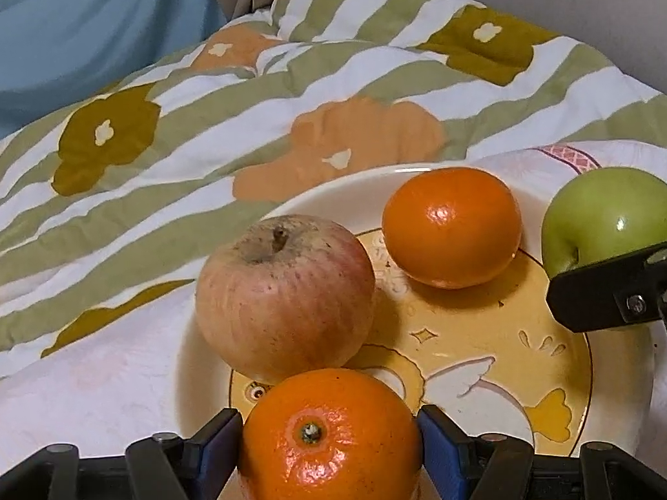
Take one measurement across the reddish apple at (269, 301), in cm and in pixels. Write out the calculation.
Physical size ~ 7.2 cm
Opposite edges: (195, 321), (374, 274)
Size in the image = sqrt((374 - 195)**2 + (321 - 274)**2) = 185 px
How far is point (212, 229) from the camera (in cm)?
56.6
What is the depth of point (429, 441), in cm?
13.0
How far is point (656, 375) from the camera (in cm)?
17.3
